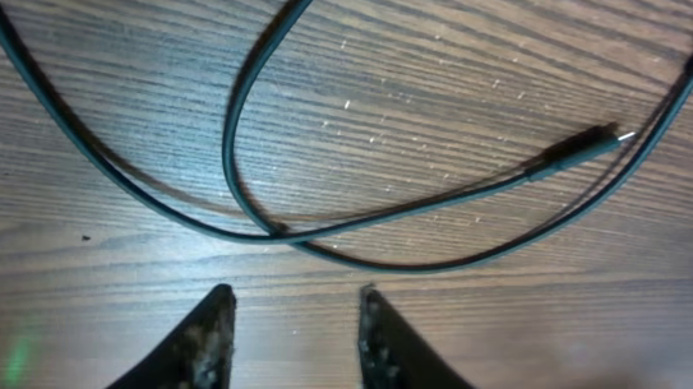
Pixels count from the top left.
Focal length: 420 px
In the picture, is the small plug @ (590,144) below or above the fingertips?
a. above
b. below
a.
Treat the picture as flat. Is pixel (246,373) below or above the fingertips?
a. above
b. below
b.
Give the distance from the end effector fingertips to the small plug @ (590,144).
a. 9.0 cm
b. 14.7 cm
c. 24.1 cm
b.
